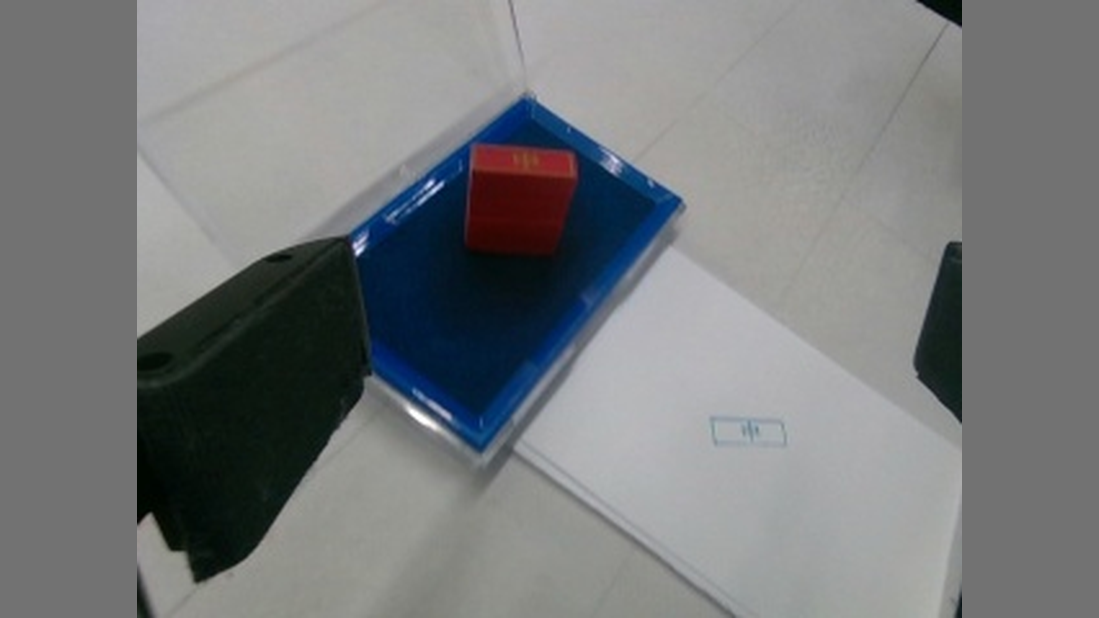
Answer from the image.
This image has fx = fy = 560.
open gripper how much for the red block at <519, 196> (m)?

Just about 0.032 m.

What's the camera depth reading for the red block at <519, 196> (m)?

Somewhere near 0.175 m.

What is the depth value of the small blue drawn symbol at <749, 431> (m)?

Depth: 0.206 m.

